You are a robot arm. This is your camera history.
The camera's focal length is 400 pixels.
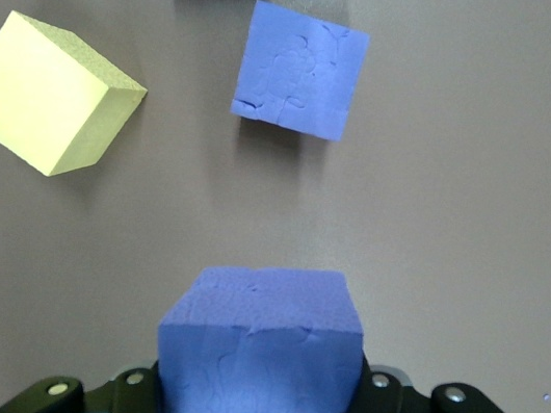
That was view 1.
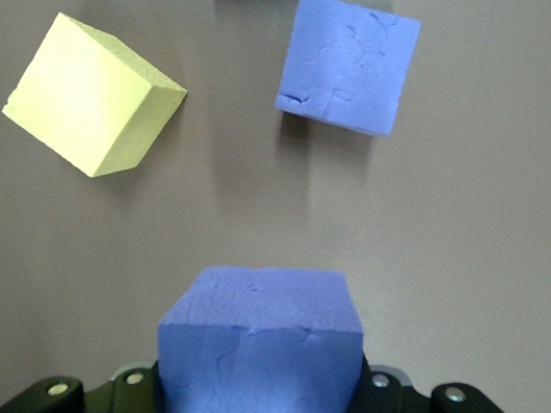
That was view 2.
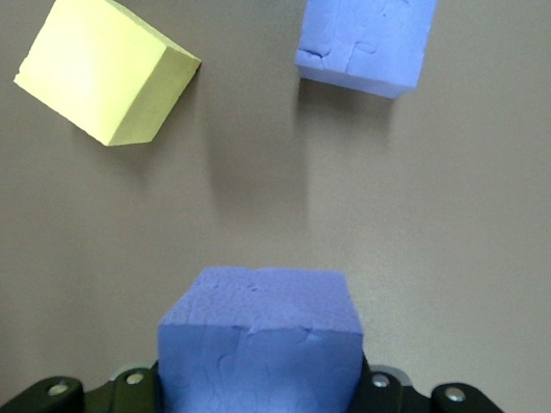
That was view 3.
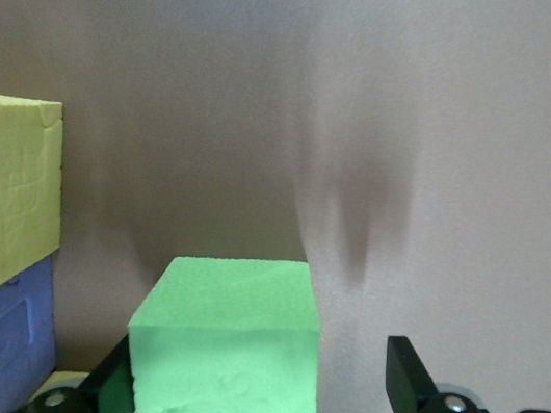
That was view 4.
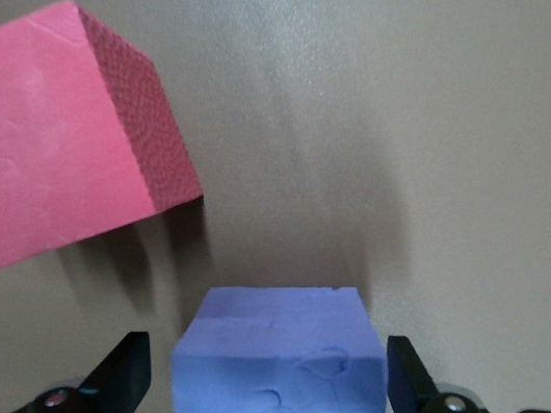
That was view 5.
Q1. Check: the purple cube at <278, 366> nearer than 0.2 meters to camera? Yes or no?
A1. yes

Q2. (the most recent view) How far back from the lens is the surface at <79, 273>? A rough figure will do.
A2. 0.18 meters

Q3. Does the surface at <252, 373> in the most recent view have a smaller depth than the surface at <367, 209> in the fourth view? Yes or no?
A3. yes

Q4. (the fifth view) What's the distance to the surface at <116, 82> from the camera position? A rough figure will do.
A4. 0.12 meters

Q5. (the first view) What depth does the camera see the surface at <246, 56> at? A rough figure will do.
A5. 0.21 meters

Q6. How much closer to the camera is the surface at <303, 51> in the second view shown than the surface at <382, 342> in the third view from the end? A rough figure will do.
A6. 0.08 meters

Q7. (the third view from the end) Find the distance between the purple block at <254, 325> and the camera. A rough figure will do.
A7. 0.11 meters

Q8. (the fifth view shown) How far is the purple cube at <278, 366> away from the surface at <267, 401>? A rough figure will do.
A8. 0.01 meters

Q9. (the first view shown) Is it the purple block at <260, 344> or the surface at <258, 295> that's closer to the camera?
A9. the purple block at <260, 344>

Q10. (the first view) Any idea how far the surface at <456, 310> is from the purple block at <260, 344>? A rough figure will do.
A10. 0.24 meters

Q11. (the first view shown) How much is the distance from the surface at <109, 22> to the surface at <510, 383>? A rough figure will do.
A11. 0.40 meters

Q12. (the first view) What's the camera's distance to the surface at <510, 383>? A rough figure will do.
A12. 0.32 meters

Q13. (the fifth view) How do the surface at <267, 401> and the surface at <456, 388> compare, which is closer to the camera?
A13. the surface at <267, 401>

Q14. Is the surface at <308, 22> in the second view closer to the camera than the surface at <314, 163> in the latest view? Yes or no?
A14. no

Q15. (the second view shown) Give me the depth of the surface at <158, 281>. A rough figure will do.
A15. 0.30 meters

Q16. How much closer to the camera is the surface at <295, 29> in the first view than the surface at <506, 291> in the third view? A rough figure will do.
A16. 0.06 meters

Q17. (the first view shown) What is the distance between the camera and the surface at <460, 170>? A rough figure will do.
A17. 0.28 meters

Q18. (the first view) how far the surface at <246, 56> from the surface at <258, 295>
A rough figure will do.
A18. 0.13 meters

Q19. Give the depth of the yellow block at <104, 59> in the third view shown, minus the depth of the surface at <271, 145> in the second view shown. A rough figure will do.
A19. -0.06 meters

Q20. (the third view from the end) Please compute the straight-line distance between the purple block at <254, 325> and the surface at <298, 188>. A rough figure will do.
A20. 0.17 meters

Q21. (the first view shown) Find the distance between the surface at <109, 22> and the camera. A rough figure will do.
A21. 0.27 meters

